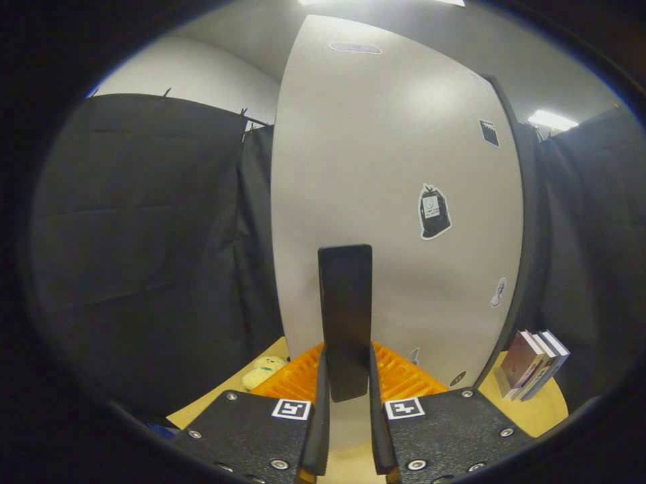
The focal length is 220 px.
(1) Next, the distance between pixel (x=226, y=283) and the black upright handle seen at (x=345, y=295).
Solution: roughly 1.161 m
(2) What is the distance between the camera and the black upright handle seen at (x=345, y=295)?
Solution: roughly 0.119 m
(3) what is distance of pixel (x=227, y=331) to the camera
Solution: roughly 1.064 m
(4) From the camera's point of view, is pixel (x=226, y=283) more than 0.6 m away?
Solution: yep
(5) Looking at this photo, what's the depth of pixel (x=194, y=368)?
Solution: roughly 0.882 m
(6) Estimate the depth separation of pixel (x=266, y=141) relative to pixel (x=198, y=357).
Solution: roughly 0.392 m
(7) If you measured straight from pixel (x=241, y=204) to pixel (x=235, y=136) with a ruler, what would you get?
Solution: roughly 0.594 m
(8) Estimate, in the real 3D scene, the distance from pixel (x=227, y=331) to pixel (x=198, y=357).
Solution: roughly 0.272 m
